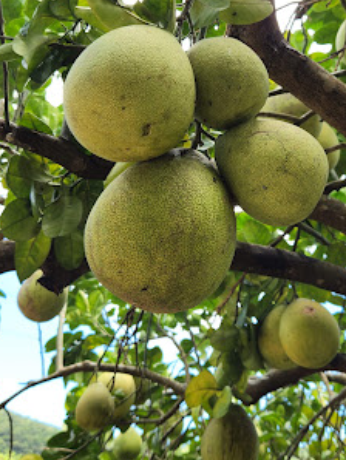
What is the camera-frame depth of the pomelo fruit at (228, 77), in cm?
106.3
